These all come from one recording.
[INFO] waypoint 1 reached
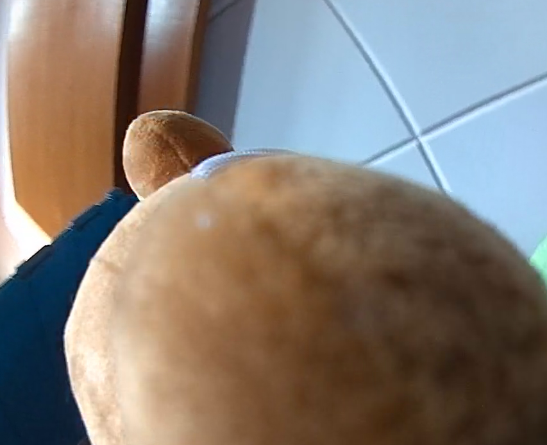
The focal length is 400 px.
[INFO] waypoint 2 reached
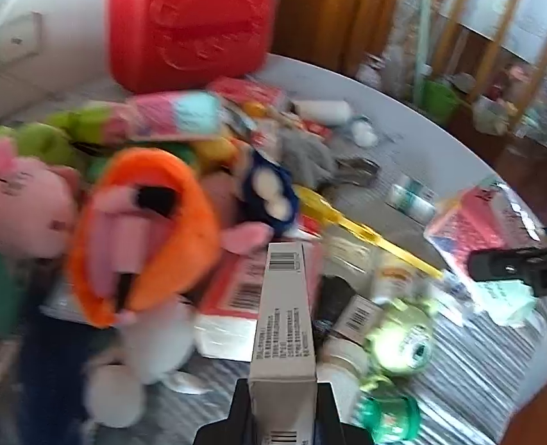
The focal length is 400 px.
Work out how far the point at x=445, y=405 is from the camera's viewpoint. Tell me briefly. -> Roughly 13 inches.
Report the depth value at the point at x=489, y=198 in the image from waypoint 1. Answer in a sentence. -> It's roughly 37 inches from the lens.
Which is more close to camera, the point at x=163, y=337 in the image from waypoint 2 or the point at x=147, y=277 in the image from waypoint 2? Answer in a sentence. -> The point at x=147, y=277 in the image from waypoint 2 is closer to the camera.
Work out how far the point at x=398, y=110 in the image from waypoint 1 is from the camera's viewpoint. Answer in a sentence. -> I'd estimate 32 inches.
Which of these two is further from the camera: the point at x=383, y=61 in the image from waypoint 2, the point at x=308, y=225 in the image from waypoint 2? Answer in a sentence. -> The point at x=383, y=61 in the image from waypoint 2 is further away.
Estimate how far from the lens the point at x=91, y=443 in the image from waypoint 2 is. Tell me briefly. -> Roughly 10 inches from the viewpoint.
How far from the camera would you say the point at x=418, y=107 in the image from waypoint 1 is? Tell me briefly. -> Depth: 31 inches.
